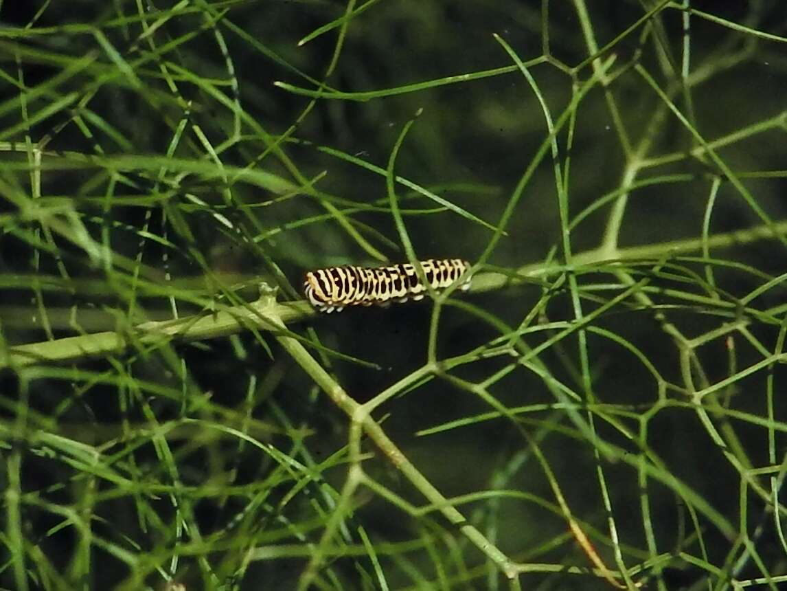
Is the caterpillar body segment more than 10 inches from where the picture was taken?
no
Is the spot at (86,426) more than 5 inches from where the picture was taken?
yes
Is the spot at (238,363) more than 3.8 inches from where the picture was taken?
yes
